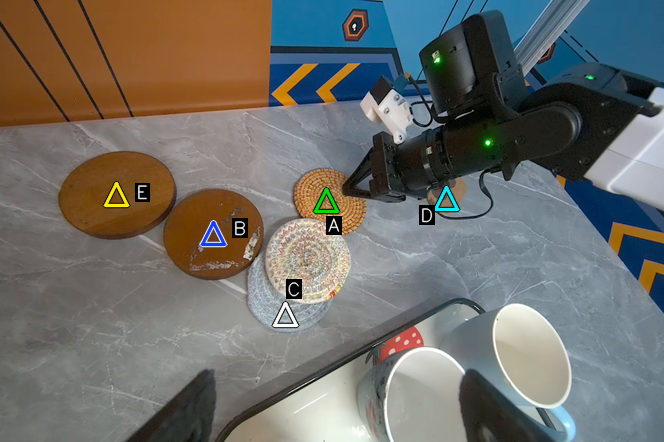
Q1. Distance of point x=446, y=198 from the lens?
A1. About 0.446 meters.

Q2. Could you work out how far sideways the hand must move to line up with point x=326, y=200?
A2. Left 0.014 meters.

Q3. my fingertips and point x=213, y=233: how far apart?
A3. About 0.273 meters.

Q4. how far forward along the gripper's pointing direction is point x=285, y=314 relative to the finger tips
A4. About 0.173 meters.

